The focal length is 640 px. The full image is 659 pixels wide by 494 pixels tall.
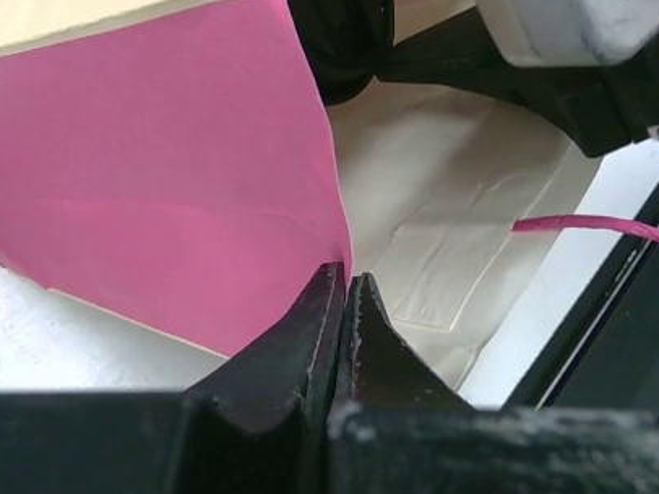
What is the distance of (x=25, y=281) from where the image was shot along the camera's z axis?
0.327 metres

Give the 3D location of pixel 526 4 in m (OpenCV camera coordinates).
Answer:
(0.031, -0.039, 0.098)

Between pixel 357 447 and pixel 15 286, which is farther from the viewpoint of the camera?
pixel 15 286

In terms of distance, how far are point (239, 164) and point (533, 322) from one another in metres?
0.290

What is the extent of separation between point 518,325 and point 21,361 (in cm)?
26.8

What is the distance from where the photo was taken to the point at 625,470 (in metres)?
0.031

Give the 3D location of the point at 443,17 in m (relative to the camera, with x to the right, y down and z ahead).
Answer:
(0.048, -0.097, 0.262)

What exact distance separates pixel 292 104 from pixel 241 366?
0.055m

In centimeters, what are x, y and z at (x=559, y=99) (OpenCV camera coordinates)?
(6.1, -3.9, 16.4)

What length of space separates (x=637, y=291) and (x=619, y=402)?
0.255 feet

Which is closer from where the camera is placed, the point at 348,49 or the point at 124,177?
the point at 124,177

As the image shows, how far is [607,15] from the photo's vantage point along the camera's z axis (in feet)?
0.295

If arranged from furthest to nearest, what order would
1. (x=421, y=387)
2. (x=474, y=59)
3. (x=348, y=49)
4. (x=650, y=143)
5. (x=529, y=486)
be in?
(x=650, y=143), (x=348, y=49), (x=474, y=59), (x=421, y=387), (x=529, y=486)

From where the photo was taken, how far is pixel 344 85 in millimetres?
257

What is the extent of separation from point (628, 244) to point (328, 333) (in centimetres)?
38.3

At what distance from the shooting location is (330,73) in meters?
0.244

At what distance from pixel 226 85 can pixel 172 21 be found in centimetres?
1.5

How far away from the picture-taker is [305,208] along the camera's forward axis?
0.139 metres

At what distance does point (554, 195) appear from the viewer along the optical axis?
7.93 inches

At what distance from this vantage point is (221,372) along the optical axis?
0.290 ft

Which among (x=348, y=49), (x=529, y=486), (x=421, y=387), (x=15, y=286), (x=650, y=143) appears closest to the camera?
(x=529, y=486)

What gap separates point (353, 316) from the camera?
0.112 meters

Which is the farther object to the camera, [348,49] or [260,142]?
[348,49]
